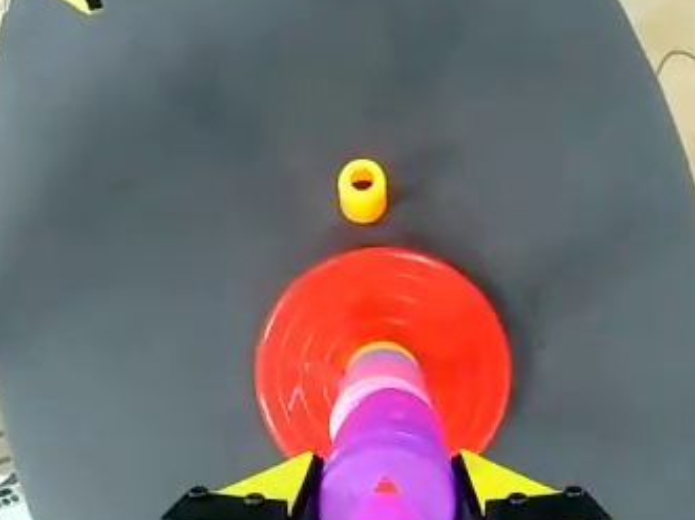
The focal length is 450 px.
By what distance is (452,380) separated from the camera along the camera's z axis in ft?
0.878

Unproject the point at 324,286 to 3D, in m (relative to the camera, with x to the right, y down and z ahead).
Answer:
(-0.015, 0.017, 0.284)

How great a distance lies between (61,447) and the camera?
12.24 inches

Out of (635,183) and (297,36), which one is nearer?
(635,183)

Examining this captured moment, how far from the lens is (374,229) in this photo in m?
0.306

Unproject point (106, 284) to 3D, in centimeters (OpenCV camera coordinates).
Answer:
(-19.7, 1.5, 32.3)

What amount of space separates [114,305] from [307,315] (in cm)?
16.7

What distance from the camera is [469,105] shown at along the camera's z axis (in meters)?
0.312

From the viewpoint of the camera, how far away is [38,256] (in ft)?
1.099

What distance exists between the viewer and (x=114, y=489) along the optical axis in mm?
301

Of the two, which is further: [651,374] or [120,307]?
[120,307]

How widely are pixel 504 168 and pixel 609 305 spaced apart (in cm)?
12.7

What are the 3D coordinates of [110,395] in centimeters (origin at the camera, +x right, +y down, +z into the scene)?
(-19.5, 10.3, 31.1)

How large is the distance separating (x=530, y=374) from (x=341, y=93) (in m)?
0.249

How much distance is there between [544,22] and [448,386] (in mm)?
311

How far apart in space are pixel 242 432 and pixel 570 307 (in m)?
0.252

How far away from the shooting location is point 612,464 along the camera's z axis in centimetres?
26.5

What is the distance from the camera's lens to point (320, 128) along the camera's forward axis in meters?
0.320

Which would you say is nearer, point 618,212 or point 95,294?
point 618,212

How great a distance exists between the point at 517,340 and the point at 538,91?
0.638 ft

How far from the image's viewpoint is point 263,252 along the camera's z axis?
1.024 ft
